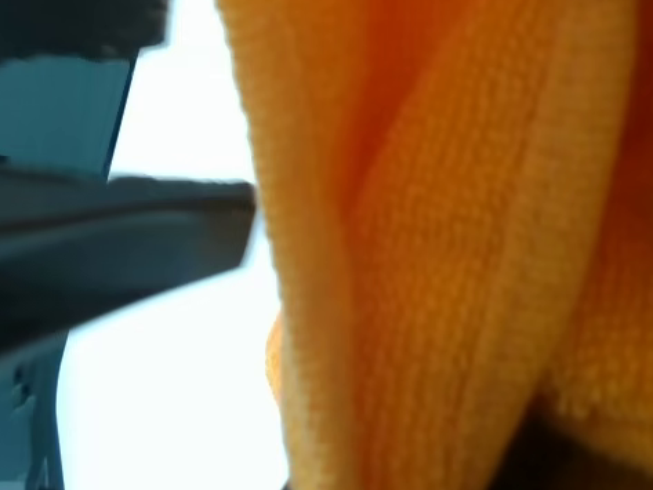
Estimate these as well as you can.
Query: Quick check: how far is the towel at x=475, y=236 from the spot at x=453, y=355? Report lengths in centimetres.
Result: 1.2
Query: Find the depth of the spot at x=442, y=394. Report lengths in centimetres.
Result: 8.1
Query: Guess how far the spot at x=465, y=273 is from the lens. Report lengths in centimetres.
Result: 8.2
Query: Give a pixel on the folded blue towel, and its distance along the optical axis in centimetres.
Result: not in view
